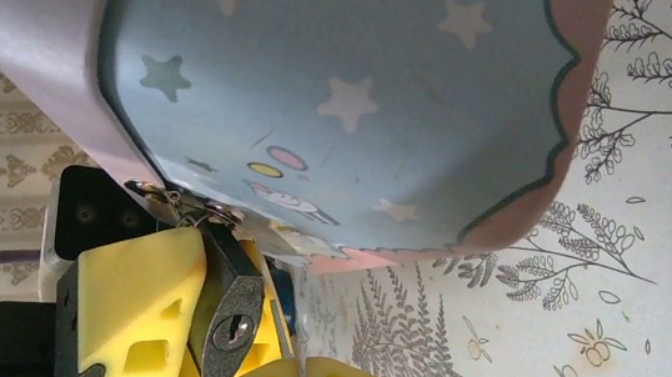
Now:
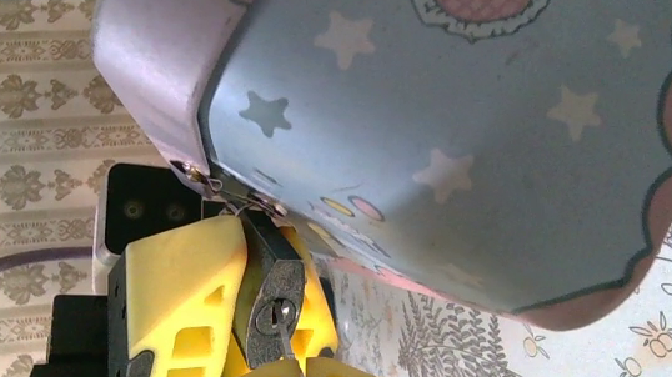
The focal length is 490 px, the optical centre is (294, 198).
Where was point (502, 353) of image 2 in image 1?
[448, 355]
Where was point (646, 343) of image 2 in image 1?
[583, 351]
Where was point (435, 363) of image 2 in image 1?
[385, 361]
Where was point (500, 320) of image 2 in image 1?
[446, 319]
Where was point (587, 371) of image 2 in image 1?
out of view
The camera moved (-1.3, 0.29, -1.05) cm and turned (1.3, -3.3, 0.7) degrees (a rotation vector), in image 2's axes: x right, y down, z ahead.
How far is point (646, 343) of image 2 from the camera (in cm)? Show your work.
Match in image 1: (583, 351)
Lens distortion: small
With the camera's turn undone = (583, 351) rotated by (-1.3, 3.3, -0.7) degrees = (627, 365)
Disparity in y = 365 - 343 = 22 px
Pixels from centre = 365 - 198 = 167 px
Depth = (focal length × move down - pixels from centre × move ahead) / disparity = (490 × 0.29 - 167 × (-1.05)) / 22 = (142.1 - (-175.35)) / 22 = 317.45 / 22 = 14.4 cm
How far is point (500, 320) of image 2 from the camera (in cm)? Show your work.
Match in image 1: (446, 319)
Lens distortion: small
With the camera's turn undone = (446, 319) rotated by (-1.3, 3.3, -0.7) degrees = (480, 331)
Disparity in x = 480 - 500 = -20 px
Pixels from centre = 480 - 294 = 186 px
Depth = (focal length × move right - pixels from centre × move ahead) / disparity = (490 × (-1.3) - 186 × (-1.05)) / (-20) = (-637 - (-195.3)) / (-20) = -441.7 / (-20) = 22.1 cm
